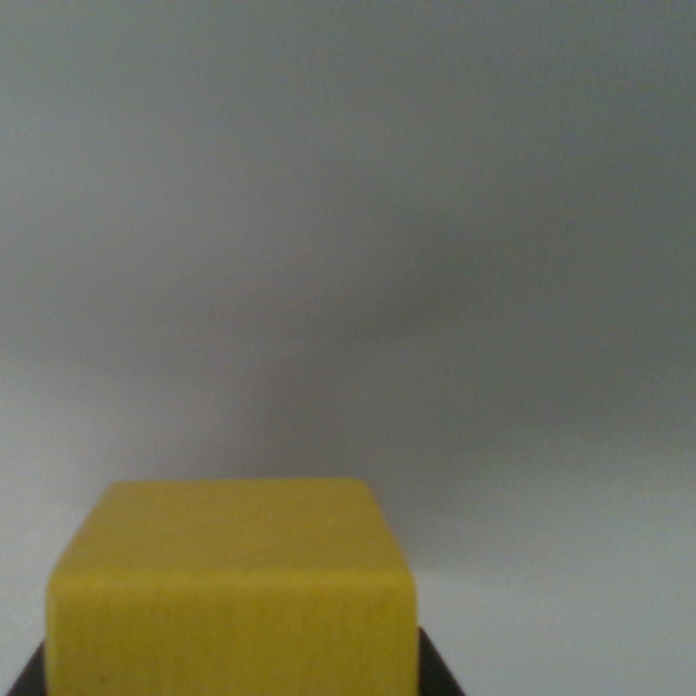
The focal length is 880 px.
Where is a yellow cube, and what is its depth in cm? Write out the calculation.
Location: (266, 586)
Edges: (48, 587), (413, 587)
Apparent size = 413 - 48 = 365 px
Actual size: about 4.0 cm
Depth = focal length * actual size / apparent size = 880 * 4.0 / 365 = 9.6 cm
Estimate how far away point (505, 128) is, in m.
0.164
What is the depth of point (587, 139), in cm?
16.4
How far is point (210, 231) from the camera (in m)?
0.169
